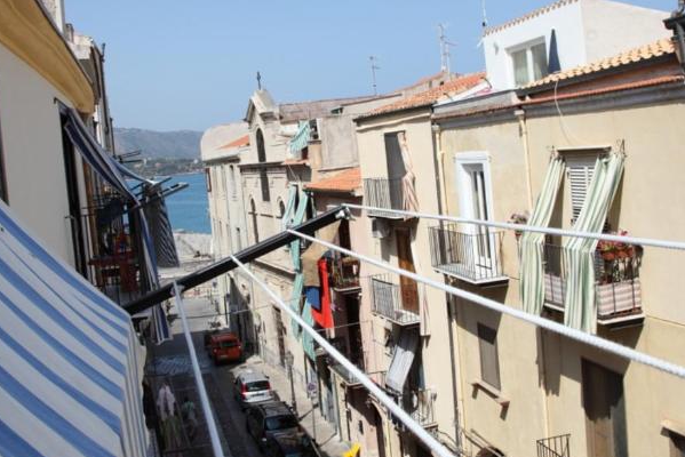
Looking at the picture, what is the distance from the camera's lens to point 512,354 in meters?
15.7

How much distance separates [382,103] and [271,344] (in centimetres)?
1347

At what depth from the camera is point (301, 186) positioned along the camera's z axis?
27.3 metres

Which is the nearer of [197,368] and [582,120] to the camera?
[197,368]

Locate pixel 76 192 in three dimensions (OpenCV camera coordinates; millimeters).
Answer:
(-4041, -542, 11639)

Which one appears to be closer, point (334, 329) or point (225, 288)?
point (334, 329)

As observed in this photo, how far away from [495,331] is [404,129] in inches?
201

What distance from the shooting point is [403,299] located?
65.7 feet

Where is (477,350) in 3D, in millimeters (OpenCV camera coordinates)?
(2856, 2578, 17299)

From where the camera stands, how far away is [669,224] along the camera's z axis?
11298 millimetres

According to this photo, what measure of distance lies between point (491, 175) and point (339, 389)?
45.0 feet

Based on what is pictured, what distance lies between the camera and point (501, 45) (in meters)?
18.8

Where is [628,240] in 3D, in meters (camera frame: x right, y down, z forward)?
(1.09, 0.04, 3.10)

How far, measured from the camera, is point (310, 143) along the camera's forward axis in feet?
88.2

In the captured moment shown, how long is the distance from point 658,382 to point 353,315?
13529mm

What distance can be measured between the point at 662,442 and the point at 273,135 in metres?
22.1

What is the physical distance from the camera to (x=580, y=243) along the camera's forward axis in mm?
12184

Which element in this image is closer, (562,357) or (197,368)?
(197,368)

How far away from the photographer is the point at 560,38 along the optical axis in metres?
16.9

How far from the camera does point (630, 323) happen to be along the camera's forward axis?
40.1 feet

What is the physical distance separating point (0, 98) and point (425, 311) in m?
13.9

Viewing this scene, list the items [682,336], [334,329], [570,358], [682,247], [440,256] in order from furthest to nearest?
[334,329], [440,256], [570,358], [682,336], [682,247]

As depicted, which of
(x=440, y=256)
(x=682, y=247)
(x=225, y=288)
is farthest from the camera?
(x=225, y=288)
